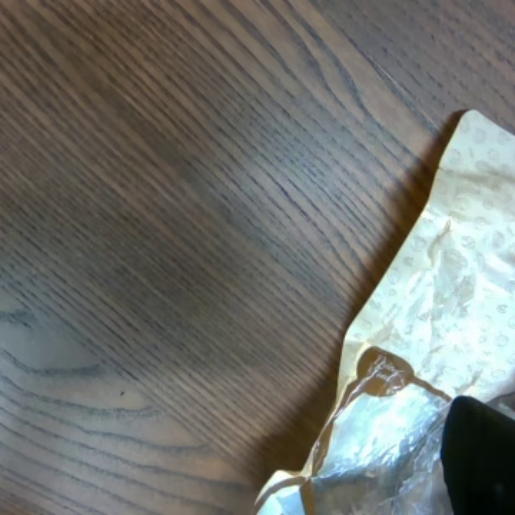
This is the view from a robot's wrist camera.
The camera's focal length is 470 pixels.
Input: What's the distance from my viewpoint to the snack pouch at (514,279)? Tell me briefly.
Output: In camera coordinates, the snack pouch at (514,279) has a depth of 169 mm.
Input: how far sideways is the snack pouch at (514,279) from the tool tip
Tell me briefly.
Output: Taken left-right from the claw, the snack pouch at (514,279) is located 120 mm right.
